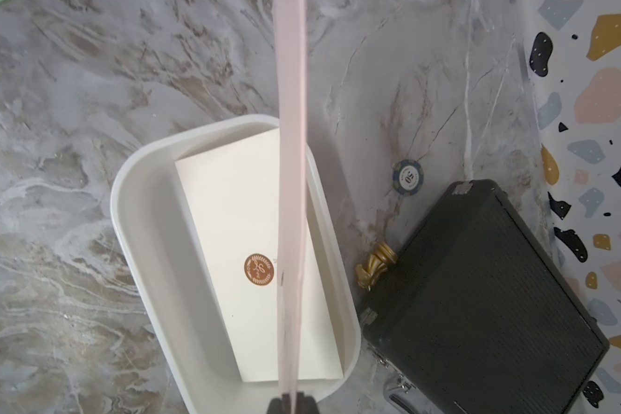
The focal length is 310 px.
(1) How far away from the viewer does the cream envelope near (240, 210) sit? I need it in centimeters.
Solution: Somewhere near 28 cm.
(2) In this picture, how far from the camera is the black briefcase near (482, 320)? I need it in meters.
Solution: Estimated at 0.34 m.
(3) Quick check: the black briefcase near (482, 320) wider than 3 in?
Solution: Yes
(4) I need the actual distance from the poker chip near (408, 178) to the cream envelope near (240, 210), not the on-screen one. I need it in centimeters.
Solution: 20 cm
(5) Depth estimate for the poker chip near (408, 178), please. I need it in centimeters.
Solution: It's 37 cm away.
